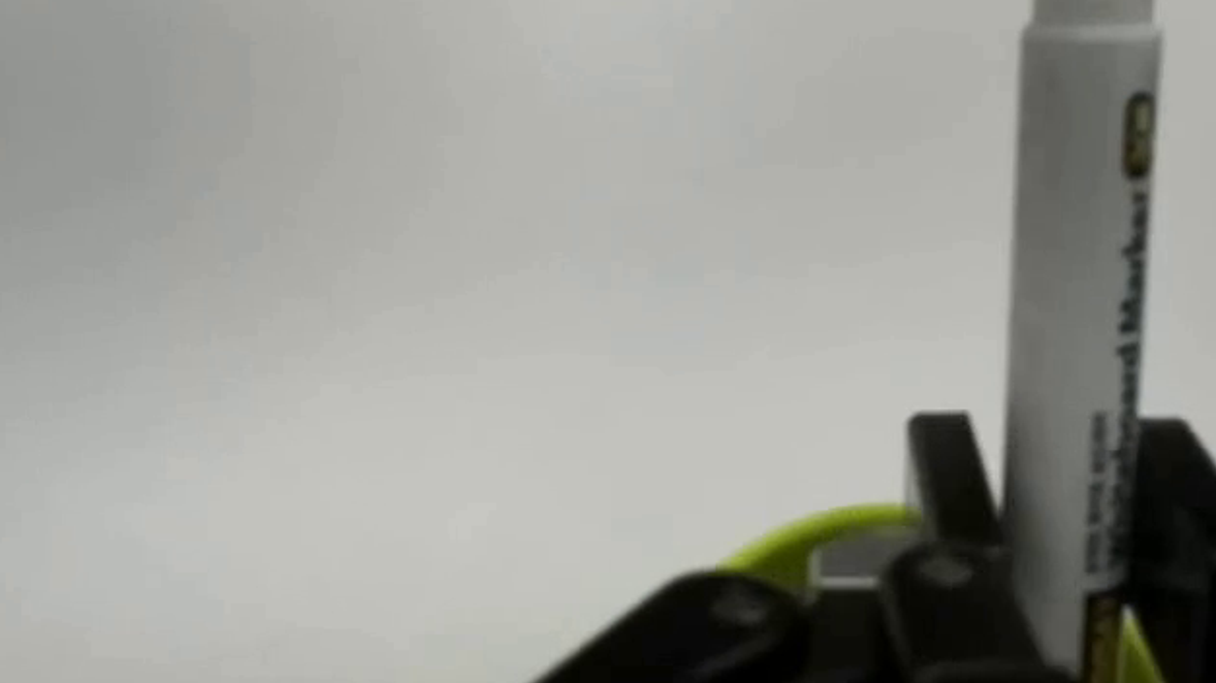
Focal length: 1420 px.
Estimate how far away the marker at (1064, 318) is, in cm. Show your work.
True size ≈ 1.4 cm
Edge pixels: (1009, 316), (1143, 322)
Size in pixels = sqrt((1143 - 1009)^2 + (322 - 316)^2) = 134 px
Distance = focal length * true size / size in pixels = 1420 * 1.4 / 134 = 14.8 cm
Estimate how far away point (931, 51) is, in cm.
38.6
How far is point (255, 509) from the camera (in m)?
0.27
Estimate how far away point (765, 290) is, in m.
0.33
